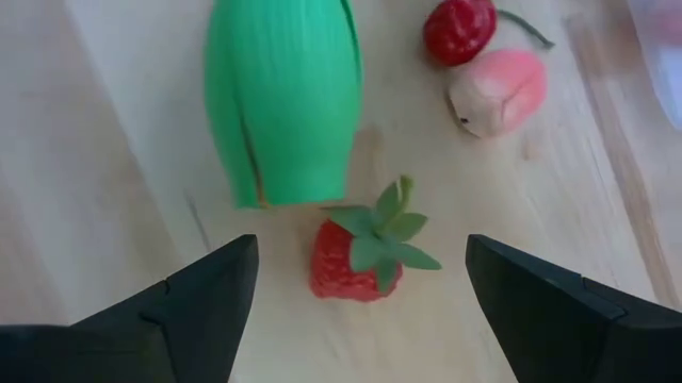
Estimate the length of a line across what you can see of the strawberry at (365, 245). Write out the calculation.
True span ≈ 3.2 cm
Edges: (349, 207), (387, 294)
Apparent span = √((387 − 349)² + (294 − 207)²) = 95 px
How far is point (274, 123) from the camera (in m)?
0.092
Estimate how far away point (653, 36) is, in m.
0.144
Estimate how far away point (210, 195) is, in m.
0.128
